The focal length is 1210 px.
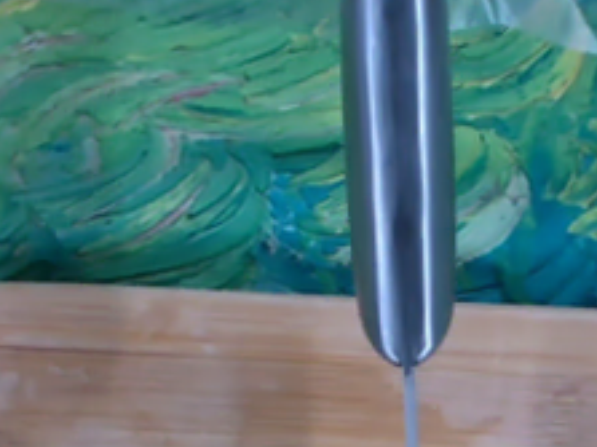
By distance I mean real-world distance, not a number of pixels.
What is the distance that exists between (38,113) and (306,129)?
7.8 cm

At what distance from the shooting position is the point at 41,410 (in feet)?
1.138

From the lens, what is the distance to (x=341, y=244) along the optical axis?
358 mm

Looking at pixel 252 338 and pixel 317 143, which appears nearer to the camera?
pixel 252 338

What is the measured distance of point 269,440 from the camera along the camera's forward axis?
34.0cm

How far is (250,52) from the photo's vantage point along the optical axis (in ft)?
1.233

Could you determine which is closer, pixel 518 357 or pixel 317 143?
pixel 518 357

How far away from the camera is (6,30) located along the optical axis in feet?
1.255

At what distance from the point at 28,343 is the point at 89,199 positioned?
0.045m

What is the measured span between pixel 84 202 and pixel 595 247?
145 mm

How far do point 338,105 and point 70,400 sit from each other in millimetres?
111

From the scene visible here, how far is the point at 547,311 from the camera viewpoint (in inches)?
13.38

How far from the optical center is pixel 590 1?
0.369m

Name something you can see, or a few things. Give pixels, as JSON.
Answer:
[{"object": "steel handle", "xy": [400, 105]}]

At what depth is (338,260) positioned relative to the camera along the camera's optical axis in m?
0.358

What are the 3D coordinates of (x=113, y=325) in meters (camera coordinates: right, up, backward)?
(-0.052, -0.026, -0.349)

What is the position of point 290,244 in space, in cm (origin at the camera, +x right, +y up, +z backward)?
(-0.5, -0.4, -35.9)
